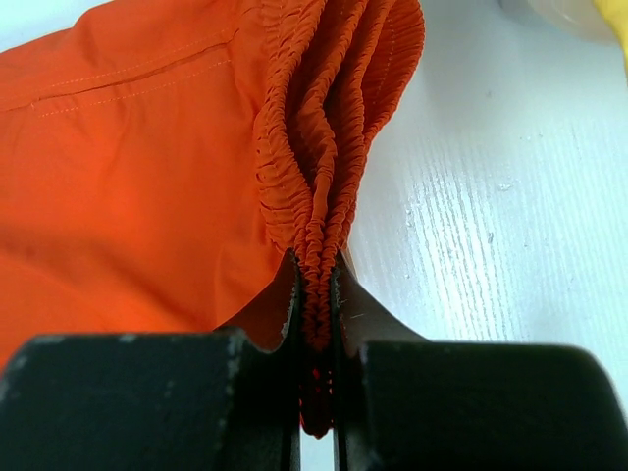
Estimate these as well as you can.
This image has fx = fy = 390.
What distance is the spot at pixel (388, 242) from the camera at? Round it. about 26 cm
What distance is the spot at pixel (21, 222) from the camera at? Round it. about 25 cm
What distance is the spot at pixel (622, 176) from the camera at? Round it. about 24 cm
